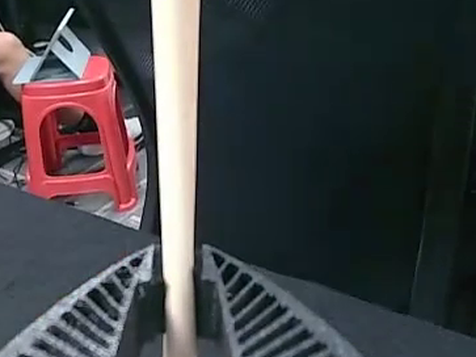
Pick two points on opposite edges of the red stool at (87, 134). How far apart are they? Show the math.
Real size: about 27.0 cm
Endpoints: (25, 139), (126, 131)
Apparent size = sqrt((126 - 25)^2 + (139 - 131)^2) = 101 px
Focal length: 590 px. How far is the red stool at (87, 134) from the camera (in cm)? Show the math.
Depth = focal length * real size / apparent size = 590 * 27.0 / 101 = 157.7 cm
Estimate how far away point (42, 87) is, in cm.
153.9
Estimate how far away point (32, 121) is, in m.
1.570
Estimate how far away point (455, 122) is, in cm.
46.7
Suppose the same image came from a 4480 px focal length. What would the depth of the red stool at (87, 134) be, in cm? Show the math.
Depth = focal length * real size / apparent size = 4480 * 27.0 / 101 = 1197.6 cm
